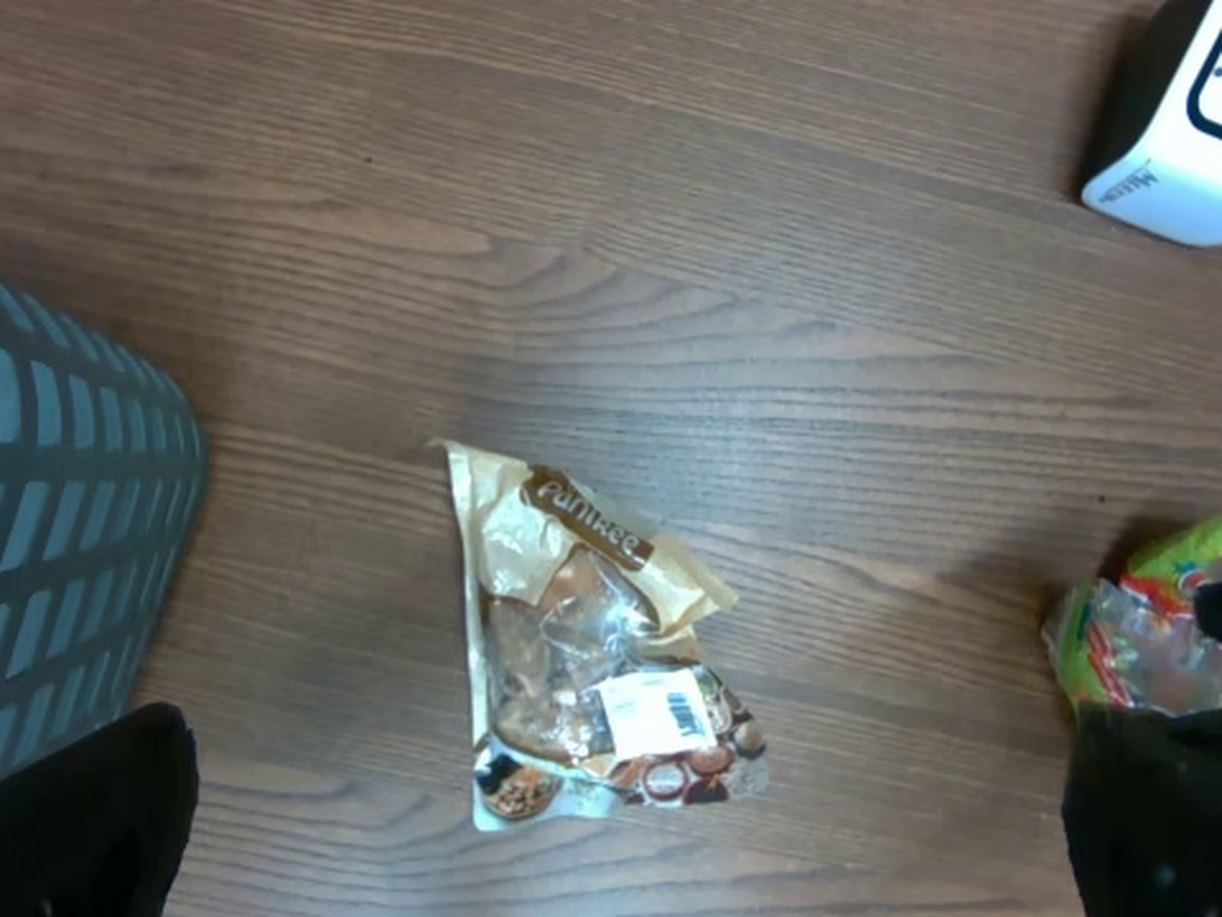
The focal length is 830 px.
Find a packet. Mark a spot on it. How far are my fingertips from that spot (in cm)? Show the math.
Where the fingertips would meet: pixel (612, 754), depth ≈ 9.5 cm
Packet: pixel (612, 727), depth ≈ 39.2 cm
Forward = object depth − fingertip depth = 39.2 − 9.5 = 29.7 cm
Right of the fingertips ≈ -0.3 cm
Down from the fingertips ≈ 9.2 cm
Straight-line distance = √(forward² + right² + down²) = √(29.7² + (-0.3)² + 9.2²) = 31.1 cm
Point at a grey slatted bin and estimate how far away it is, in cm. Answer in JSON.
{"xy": [1, 441], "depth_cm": 21.0}
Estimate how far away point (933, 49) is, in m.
0.450
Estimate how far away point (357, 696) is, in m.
0.417
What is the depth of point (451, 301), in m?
0.424
